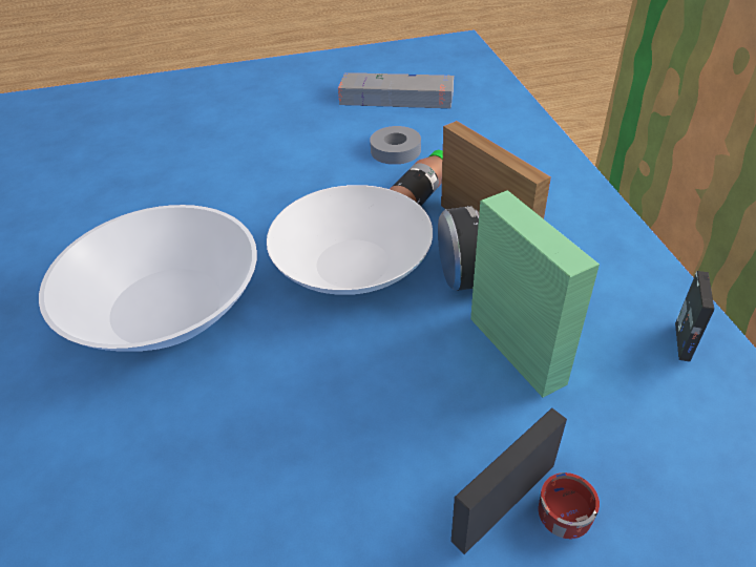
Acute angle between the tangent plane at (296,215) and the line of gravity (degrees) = 39 degrees
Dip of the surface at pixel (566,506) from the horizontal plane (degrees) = 0 degrees
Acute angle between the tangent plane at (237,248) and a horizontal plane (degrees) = 52 degrees
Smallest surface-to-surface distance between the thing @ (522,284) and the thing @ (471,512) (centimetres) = 6.0 centimetres
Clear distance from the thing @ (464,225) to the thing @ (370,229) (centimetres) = 0.7 centimetres
